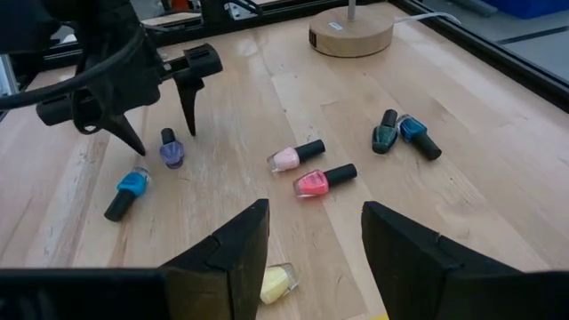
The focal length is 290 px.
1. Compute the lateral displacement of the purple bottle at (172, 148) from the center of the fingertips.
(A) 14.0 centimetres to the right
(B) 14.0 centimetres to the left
B
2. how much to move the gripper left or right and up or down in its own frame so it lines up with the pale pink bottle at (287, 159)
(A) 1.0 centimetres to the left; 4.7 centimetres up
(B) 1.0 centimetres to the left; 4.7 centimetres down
B
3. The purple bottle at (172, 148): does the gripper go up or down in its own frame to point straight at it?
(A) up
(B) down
B
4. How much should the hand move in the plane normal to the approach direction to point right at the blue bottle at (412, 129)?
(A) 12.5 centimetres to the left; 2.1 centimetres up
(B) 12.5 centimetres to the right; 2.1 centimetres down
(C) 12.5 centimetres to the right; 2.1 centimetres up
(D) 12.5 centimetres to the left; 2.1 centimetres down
B
